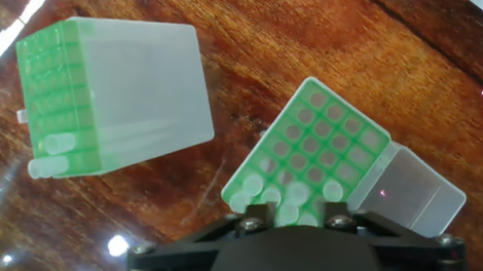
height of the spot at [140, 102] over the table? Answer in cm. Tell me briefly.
It's 10.9 cm up.
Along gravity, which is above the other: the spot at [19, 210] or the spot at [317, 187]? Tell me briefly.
It's the spot at [317, 187].
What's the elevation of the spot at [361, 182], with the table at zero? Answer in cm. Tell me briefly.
Its height is 13.0 cm.
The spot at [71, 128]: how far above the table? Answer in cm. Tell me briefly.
It's 14.4 cm up.
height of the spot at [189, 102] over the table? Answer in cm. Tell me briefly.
It's 6.3 cm up.
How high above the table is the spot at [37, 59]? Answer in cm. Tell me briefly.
Its height is 12.8 cm.
